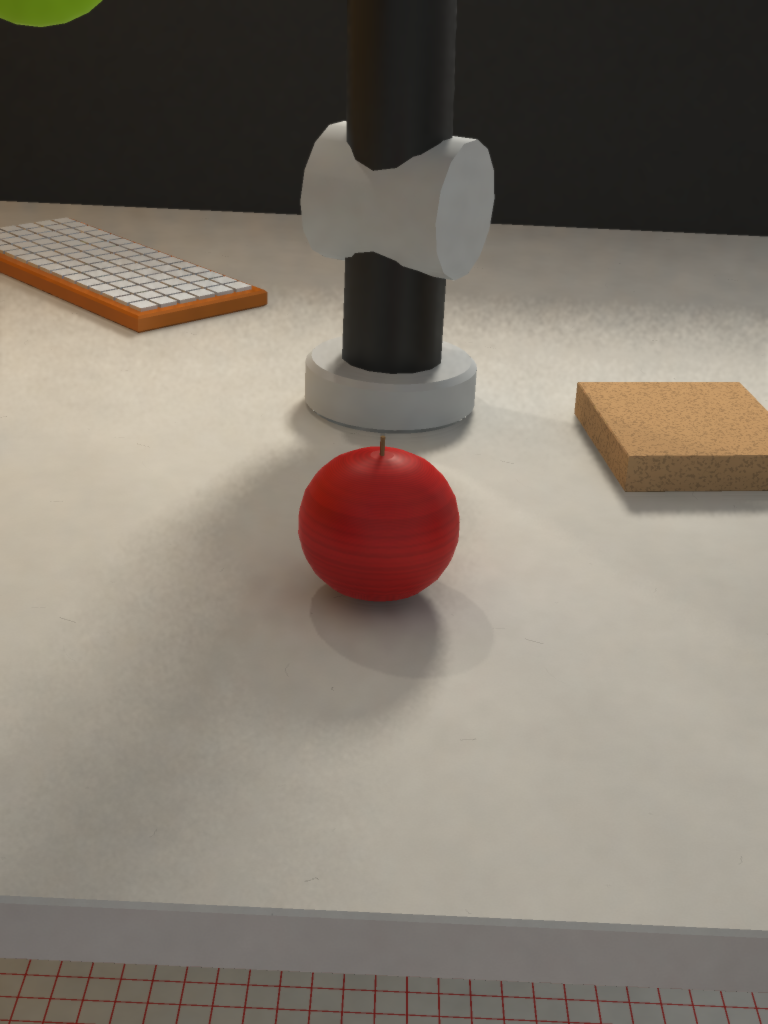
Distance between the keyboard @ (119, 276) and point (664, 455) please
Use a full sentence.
The distance separating the keyboard @ (119, 276) and point (664, 455) is roughly 54.4 cm.

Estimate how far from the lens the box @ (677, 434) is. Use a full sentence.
Seen from the camera, the box @ (677, 434) lies at a depth of 96.9 cm.

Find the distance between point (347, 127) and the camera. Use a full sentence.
Along the camera's viewing axis, point (347, 127) is 97.8 cm out.

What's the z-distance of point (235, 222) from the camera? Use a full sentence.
The depth at point (235, 222) is 152.6 cm.

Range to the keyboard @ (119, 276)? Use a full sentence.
From the viewpoint of this photo, the keyboard @ (119, 276) is 127.2 cm away.

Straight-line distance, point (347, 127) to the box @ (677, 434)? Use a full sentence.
A straight line from point (347, 127) to the box @ (677, 434) would be 29.0 cm long.

